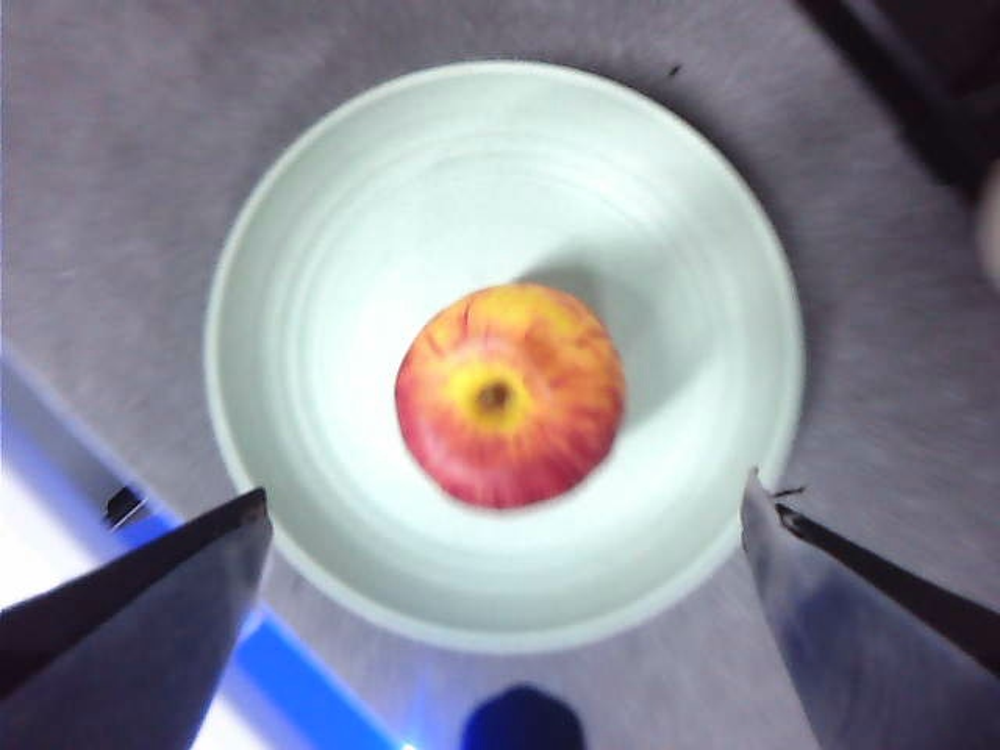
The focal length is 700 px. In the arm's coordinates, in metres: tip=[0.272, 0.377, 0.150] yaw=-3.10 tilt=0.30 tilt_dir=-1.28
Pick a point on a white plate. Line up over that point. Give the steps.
White plate: pixel (457, 180)
Going straight down, the gripper lands at: (527, 448)
Gap right in the picture ≈ -0.030 m
Gap up in the picture ≈ 0.084 m
Picture right, in the arm's axes = (cos(yaw), sin(yaw)) = (cos(-3.10), sin(-3.10)) = (-0.999, -0.042)
Picture up, in the arm's axes = (-sin(yaw), cos(yaw)) = (0.042, -0.999)
Move = gap right × picture right + gap up × picture up = -0.030 × (-0.999, -0.042) + 0.084 × (0.042, -0.999) = (0.033, -0.083) m
New position = tip + move = (0.272, 0.377) + (0.033, -0.083) = (0.305, 0.294) m
Length of the move = √(0.033² + (-0.083)²) = 0.089 m
Lined up already (within 0.02 m)? 0.089 ≥ 0.02, so no
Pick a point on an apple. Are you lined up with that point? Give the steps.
Apple: pixel (511, 382)
Going straight down, the gripper lands at: (527, 448)
Gap right in the picture ≈ -0.004 m
Gap up in the picture ≈ 0.018 m
Picture right, in the arm's axes = (cos(yaw), sin(yaw)) = (cos(-3.10), sin(-3.10)) = (-0.999, -0.042)
Picture up, in the arm's axes = (-sin(yaw), cos(yaw)) = (0.042, -0.999)
Move = gap right × picture right + gap up × picture up = -0.004 × (-0.999, -0.042) + 0.018 × (0.042, -0.999) = (0.005, -0.018) m
New position = tip + move = (0.272, 0.377) + (0.005, -0.018) = (0.277, 0.359) m
Length of the move = √(0.005² + (-0.018)²) = 0.019 m
Lined up (within 0.02 m)? 0.019 < 0.02, so yes
